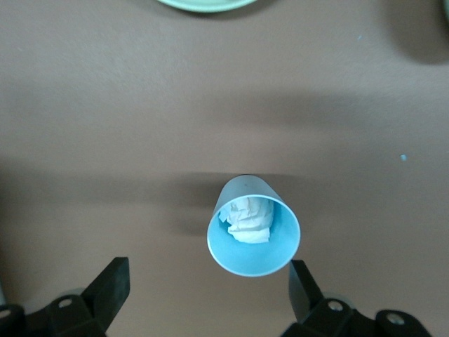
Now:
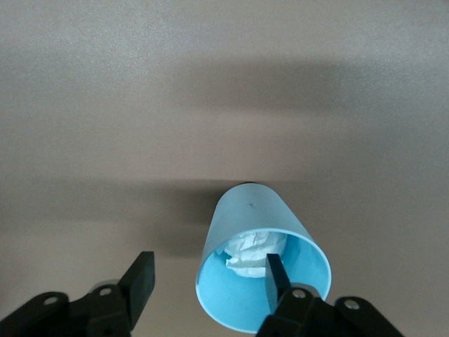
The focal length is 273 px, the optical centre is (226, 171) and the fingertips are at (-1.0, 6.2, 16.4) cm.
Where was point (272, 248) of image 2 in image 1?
[261, 219]
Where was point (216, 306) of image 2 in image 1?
[222, 258]
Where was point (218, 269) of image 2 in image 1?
[222, 235]
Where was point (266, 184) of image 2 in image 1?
[258, 176]
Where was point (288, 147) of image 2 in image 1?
[275, 149]
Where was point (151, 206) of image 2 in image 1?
[170, 193]
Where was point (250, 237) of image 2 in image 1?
[245, 211]
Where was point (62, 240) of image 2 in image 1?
[102, 222]
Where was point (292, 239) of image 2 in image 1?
[277, 215]
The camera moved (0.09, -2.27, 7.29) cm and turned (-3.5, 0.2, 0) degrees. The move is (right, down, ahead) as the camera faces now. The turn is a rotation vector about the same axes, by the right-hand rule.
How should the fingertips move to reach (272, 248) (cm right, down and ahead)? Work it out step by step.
In image 1: (261, 219)
Lens distortion: small
Corrected for the turn = (261, 219) rotated by (3.5, -0.2, 0) degrees = (260, 202)
Disparity in y = 202 − 248 = -46 px
Pixels from centre = 202 − 171 = 31 px
Depth = (focal length × move down − pixels from centre × move ahead) ÷ disparity = (273 × (-2.27) − 31 × 7.29) ÷ (-46) = (-619.71 − 225.99) ÷ (-46) = -845.7 ÷ (-46) = 18.4 cm
Right of the camera = (x − centre x) × depth ÷ focal length = (272 − 226) × 18.4 ÷ 273 = 3.1 cm
Down from the camera = (y − centre y) × depth ÷ focal length = (248 − 171) × 18.4 ÷ 273 = 5.2 cm
Offset = (right, down, depth) − fingertips = (3.1, 5.2, 18.4) − (-1.0, 6.2, 16.4) = (4.1, -1.0, 2.0) cm
Between the fingers? no
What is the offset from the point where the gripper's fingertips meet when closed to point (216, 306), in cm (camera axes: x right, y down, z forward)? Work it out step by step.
In image 1: (222, 258)
Lens distortion: small
Corrected for the turn = (222, 258) rotated by (3.5, -0.2, 0) degrees = (221, 240)
Disparity in y = 240 − 306 = -66 px
Pixels from centre = 240 − 171 = 69 px
Depth = (focal length × move down − pixels from centre × move ahead) ÷ disparity = (273 × (-2.27) − 69 × 7.29) ÷ (-66) = (-619.71 − 503.01) ÷ (-66) = -1122.72 ÷ (-66) = 17.0 cm
Right of the camera = (x − centre x) × depth ÷ focal length = (216 − 226) × 17.0 ÷ 273 = -0.6 cm
Down from the camera = (y − centre y) × depth ÷ focal length = (306 − 171) × 17.0 ÷ 273 = 8.4 cm
Offset = (right, down, depth) − fingertips = (-0.6, 8.4, 17.0) − (-1.0, 6.2, 16.4) = (0.4, 2.2, 0.6) cm
Between the fingers? no
